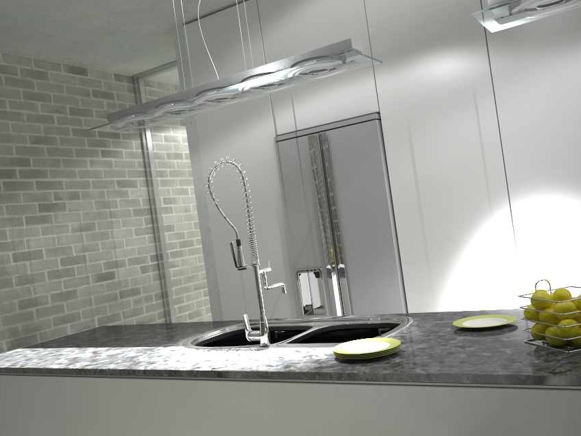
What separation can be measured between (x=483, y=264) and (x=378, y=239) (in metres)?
0.63

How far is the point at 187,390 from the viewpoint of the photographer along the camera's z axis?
6.81 ft

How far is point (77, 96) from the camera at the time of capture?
16.5 feet

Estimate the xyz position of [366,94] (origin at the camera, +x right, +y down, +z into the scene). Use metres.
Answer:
(0.46, -0.76, 3.70)

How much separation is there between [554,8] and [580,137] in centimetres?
121

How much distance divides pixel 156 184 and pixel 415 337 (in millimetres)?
3895

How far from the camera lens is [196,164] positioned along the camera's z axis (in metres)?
4.44

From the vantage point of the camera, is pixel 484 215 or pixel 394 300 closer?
pixel 484 215

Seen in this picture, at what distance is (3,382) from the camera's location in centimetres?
264

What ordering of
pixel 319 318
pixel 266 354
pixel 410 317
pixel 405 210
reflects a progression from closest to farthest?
pixel 266 354 < pixel 410 317 < pixel 319 318 < pixel 405 210

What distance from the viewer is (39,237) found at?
4.56 metres

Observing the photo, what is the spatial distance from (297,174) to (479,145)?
1164 mm

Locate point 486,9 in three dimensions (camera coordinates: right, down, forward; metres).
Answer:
(0.65, -0.69, 2.01)

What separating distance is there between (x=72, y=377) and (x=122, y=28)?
2.84 meters

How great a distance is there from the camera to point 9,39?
4265mm

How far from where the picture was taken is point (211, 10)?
14.0 feet

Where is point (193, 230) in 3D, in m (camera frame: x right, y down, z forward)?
(-0.86, 0.11, 5.34)

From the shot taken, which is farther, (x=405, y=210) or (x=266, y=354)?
(x=405, y=210)

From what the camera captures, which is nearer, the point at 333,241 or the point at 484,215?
the point at 484,215

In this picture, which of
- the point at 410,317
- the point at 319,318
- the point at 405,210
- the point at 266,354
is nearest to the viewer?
the point at 266,354

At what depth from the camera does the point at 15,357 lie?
2.85 m

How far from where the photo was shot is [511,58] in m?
3.26

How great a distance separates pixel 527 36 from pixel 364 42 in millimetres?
940
